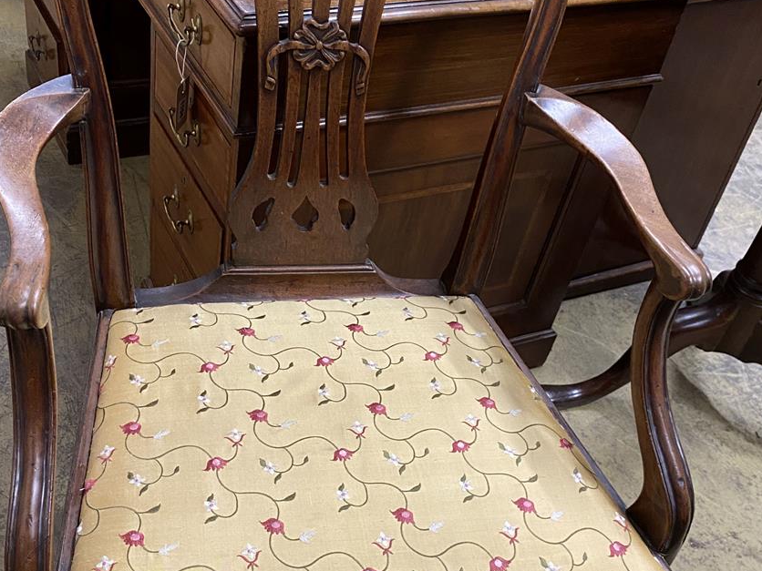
The camera sees the shaped chair arm near (31, 355) at a depth of 114 cm.
The yellow floral upholstery near (326, 484) has a depth from the camera of 129 cm.
The scene depth at the mahogany elbow chair near (316, 363) is 141 cm.
The distance from the camera to the surface at (117, 551) comes out to 121 cm.
The surface at (459, 16) appears at a camera distance of 150 cm.
Along the camera's viewing axis, the surface at (94, 513) is 124 cm out.
The yellow floral upholstery near (326, 484) lies at a distance from the shaped chair arm near (31, 355) of about 30 cm.
The real-world distance between the surface at (117, 551) and the mahogany elbow chair near (316, 363) is approximately 30 cm.
